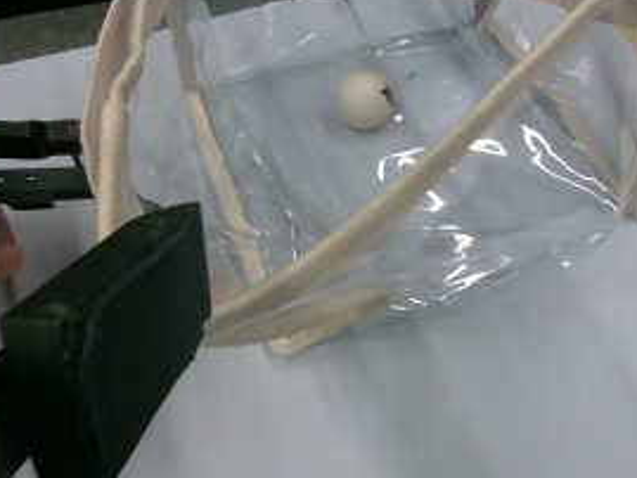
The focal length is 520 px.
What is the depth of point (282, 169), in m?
0.336
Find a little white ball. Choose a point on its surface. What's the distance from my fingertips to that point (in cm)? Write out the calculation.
Where the fingertips would meet: at (435, 223), depth ≈ 11.2 cm
Little white ball: at (365, 105), depth ≈ 36.4 cm
Forward = object depth − fingertip depth = 36.4 − 11.2 = 25.2 cm
Right of the fingertips ≈ -2.9 cm
Down from the fingertips ≈ -6.9 cm
Distance = √(forward² + right² + down²) = √(25.2² + (-2.9)² + (-6.9)²) = 26.3 cm
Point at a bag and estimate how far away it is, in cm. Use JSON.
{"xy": [396, 98], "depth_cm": 37.7}
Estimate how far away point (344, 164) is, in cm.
34.3
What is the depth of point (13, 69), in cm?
36.2
